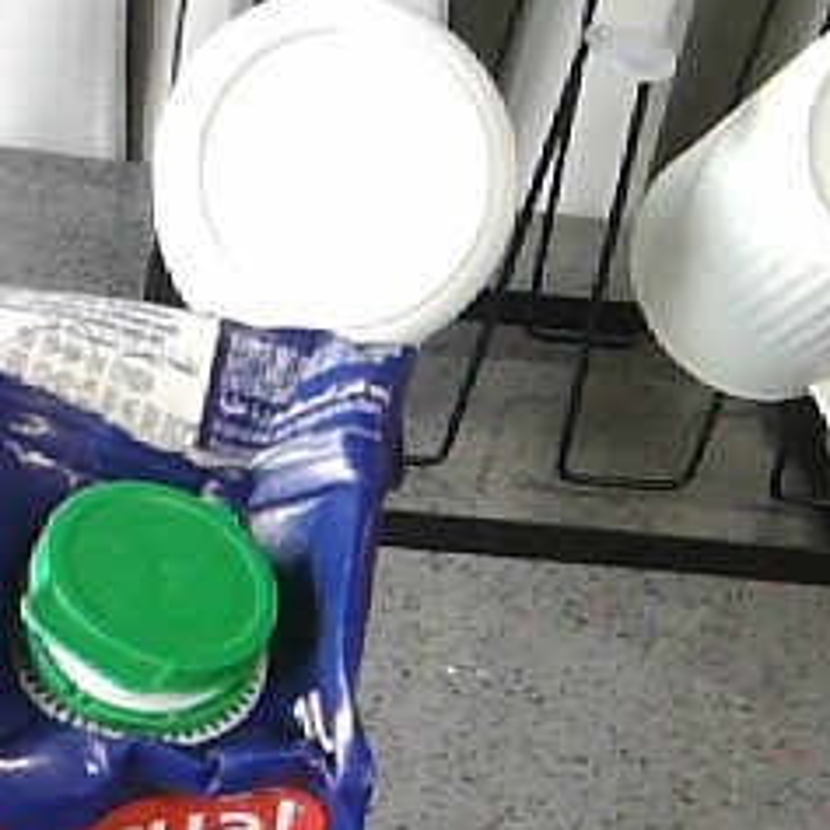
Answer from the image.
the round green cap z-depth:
20.4 centimeters
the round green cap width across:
2.9 centimeters
